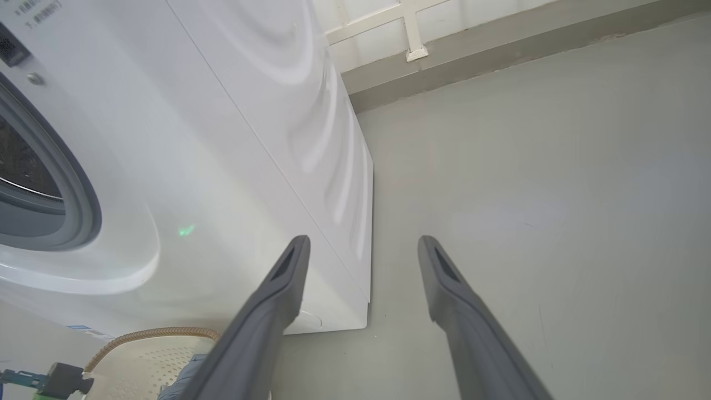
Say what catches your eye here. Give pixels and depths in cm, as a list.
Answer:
- washing machine [223,139]: 18.4 cm
- grey gasket [83,205]: 24.4 cm

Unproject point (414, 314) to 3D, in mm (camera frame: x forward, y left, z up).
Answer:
(392, -85, -168)

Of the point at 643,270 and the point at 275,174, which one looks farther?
the point at 643,270

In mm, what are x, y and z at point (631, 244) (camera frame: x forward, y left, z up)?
(348, -367, -63)

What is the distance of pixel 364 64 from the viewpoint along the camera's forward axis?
2.960 ft

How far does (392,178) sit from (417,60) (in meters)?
0.440

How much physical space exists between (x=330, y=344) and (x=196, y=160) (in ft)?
1.100

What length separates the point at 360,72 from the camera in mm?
895

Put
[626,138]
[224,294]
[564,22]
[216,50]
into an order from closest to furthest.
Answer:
1. [216,50]
2. [224,294]
3. [626,138]
4. [564,22]

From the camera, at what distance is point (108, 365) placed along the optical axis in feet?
1.256

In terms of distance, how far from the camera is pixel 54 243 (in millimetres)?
290

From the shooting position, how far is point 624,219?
374mm

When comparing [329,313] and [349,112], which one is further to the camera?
[349,112]

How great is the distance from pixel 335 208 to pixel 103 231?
0.252 m

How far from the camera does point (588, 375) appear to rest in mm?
278

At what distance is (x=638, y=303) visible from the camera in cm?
30.4

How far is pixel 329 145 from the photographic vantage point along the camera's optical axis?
0.383 m

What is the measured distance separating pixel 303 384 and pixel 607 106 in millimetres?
741
